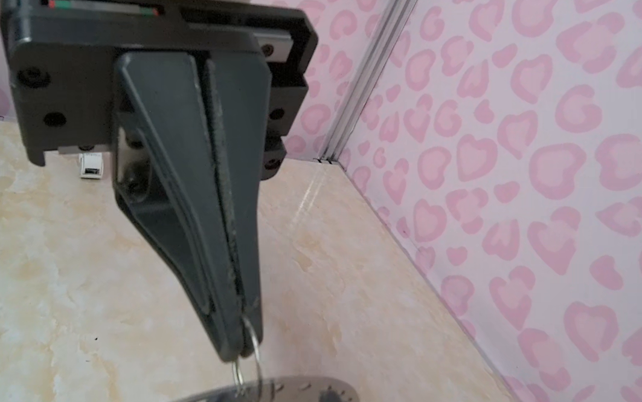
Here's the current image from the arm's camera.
Operator: How far back from the lens is the spot at 171,55?
Robot: 11.1 cm.
Operator: Check: the spot at 517,290 nearer than 20 cm to camera? Return a boolean.
Robot: False
Operator: whats closer to the camera the spot at 639,89 or the spot at 461,197
Robot: The spot at 639,89.
